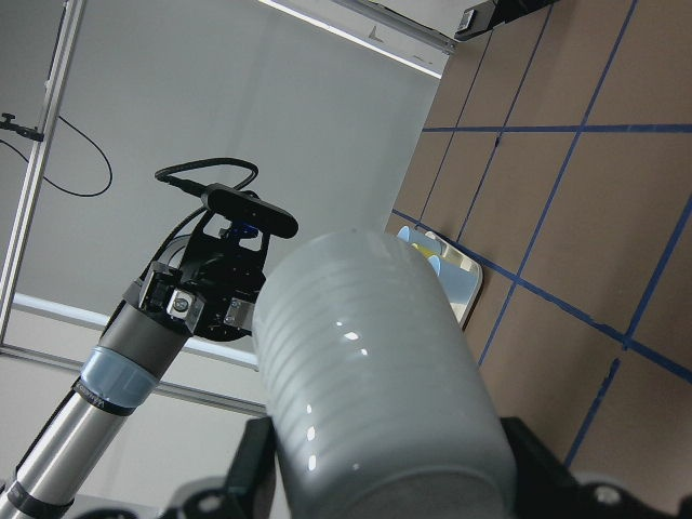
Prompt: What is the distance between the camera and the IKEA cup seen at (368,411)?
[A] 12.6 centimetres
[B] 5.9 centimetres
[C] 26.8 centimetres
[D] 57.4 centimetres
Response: [A]

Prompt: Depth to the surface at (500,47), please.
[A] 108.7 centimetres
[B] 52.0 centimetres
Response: [A]

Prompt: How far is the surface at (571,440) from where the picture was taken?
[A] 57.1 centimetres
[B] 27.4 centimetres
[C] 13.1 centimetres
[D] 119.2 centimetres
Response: [A]

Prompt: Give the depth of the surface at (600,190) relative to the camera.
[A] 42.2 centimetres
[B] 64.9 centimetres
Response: [B]

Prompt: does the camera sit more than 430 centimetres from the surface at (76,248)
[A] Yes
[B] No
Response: [B]

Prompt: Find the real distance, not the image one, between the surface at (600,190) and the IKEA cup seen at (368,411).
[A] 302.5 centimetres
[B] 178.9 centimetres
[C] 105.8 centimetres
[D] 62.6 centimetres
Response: [D]

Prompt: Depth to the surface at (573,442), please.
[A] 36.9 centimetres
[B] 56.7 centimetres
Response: [B]

